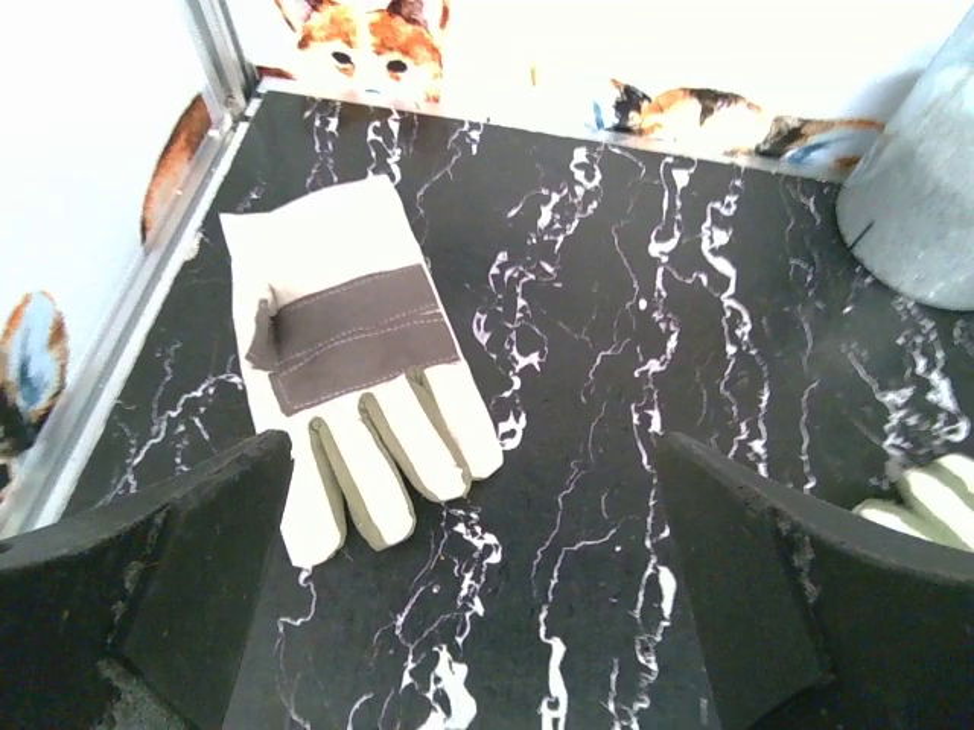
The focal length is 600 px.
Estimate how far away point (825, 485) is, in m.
0.36
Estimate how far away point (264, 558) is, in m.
0.13
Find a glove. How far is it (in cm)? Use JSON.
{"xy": [353, 365], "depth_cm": 36.8}
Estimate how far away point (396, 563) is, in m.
0.33
